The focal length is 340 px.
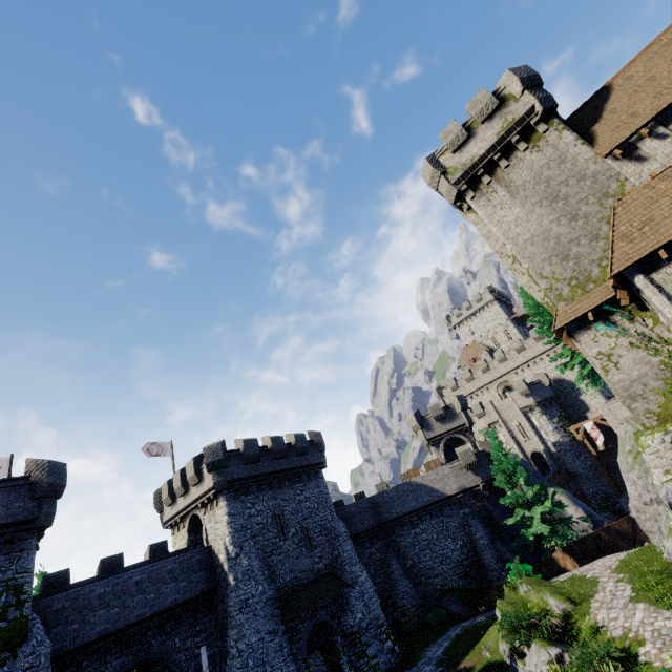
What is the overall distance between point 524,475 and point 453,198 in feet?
70.7

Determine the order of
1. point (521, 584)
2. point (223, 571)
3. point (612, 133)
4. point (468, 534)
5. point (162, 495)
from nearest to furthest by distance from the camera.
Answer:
point (612, 133) → point (521, 584) → point (223, 571) → point (162, 495) → point (468, 534)

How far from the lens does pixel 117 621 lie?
18766 mm

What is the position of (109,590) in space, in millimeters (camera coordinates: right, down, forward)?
(-12985, 14612, 19281)

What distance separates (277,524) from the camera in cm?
2500

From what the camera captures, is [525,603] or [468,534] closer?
[525,603]

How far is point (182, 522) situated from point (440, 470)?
23462 mm

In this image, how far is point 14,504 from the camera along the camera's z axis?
1645 centimetres

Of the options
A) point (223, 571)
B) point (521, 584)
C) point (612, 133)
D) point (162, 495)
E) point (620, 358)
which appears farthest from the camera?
point (162, 495)

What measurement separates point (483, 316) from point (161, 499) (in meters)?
61.8

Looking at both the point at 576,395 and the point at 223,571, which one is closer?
the point at 223,571

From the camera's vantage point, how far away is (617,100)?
1808 cm

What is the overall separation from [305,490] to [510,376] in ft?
125

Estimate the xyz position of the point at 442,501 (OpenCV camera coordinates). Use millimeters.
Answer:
(10125, 15712, 31922)

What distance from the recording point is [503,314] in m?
65.1

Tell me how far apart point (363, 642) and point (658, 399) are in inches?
940

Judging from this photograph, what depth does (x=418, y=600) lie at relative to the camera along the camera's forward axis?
29.0 meters

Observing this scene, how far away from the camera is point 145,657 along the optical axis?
18875 millimetres

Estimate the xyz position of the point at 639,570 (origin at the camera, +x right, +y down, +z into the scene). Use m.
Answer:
(13.61, 10.51, 15.05)

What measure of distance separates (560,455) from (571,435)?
3048 millimetres

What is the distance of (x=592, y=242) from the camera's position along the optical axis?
55.1ft

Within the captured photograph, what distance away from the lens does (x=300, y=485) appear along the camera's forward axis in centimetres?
2834

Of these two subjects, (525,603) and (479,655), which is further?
(479,655)
